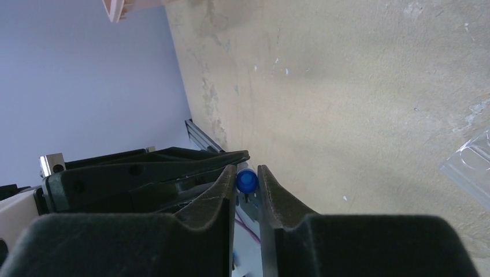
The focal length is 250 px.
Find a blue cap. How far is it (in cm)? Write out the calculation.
Pixel: (247, 180)
Edge pixels: (247, 168), (247, 193)
Size in pixels = 193 - 168 = 25 px
Actual size ≈ 1.3 cm
Depth = focal length * actual size / size in pixels = 250 * 1.3 / 25 = 13.0 cm
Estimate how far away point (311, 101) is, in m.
0.284
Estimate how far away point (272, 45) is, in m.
0.308
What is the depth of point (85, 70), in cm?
64.8
